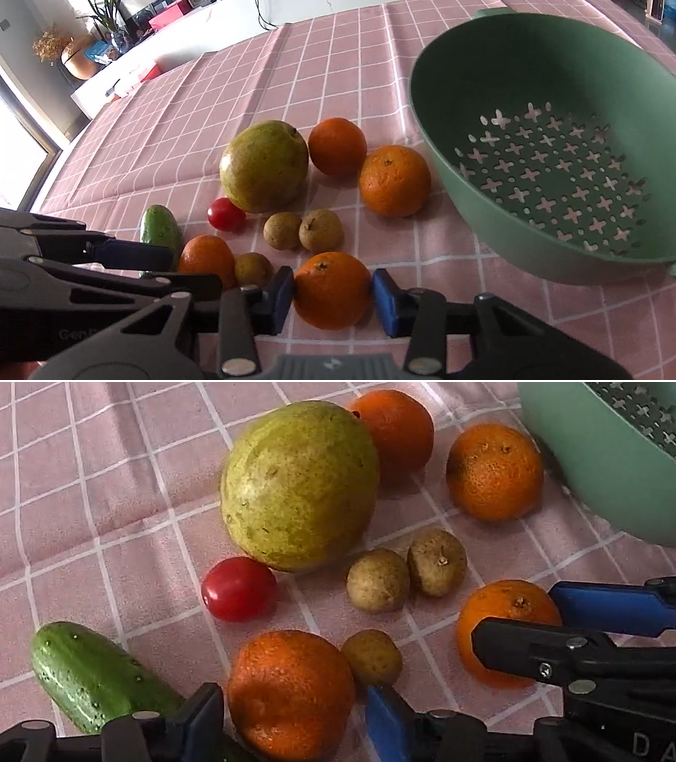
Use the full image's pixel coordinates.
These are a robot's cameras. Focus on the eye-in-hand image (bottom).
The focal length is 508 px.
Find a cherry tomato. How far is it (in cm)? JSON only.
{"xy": [238, 589], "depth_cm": 19.2}
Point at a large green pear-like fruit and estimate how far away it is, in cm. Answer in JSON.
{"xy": [300, 486], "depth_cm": 17.3}
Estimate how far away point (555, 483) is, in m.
0.231
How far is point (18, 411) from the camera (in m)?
0.269
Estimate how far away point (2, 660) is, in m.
0.200
